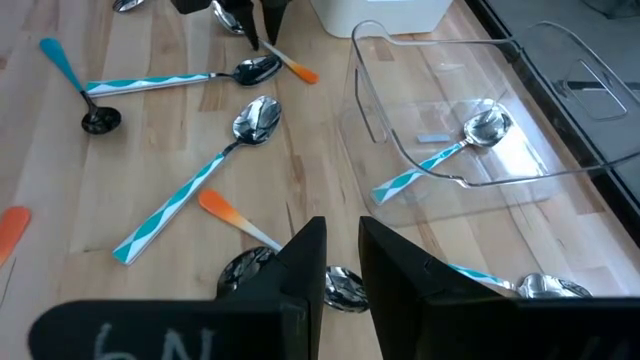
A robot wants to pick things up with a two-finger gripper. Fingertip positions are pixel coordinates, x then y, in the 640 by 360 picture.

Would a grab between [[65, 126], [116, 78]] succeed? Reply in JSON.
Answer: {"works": false, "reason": "slips"}

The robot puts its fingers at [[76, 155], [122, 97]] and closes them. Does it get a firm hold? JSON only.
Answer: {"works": true}

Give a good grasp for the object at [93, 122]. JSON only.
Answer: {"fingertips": [[72, 134], [131, 111]]}

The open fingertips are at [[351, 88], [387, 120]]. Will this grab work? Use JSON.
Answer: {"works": false, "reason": "too_narrow"}

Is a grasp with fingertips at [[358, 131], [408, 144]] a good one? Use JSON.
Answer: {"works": true}

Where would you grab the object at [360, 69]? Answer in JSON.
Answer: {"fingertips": [[349, 114], [391, 98]]}

